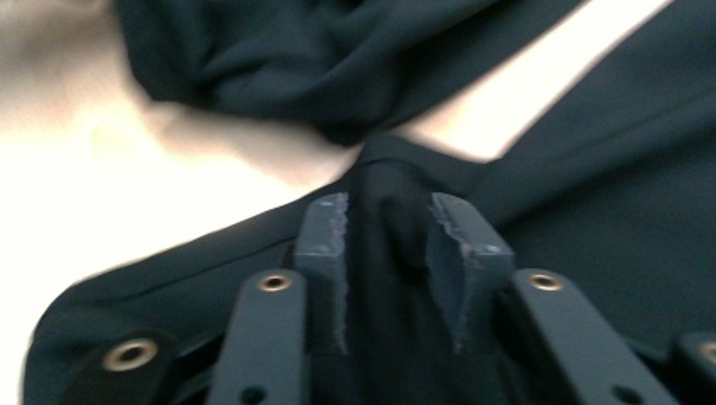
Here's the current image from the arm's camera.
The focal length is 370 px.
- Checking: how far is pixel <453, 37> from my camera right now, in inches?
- 7.9 in
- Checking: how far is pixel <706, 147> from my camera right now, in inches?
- 6.5 in
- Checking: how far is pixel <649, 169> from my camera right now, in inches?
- 6.5 in
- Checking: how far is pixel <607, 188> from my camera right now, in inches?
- 6.5 in
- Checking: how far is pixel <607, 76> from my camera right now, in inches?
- 7.3 in
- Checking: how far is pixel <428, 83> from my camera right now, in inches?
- 7.7 in
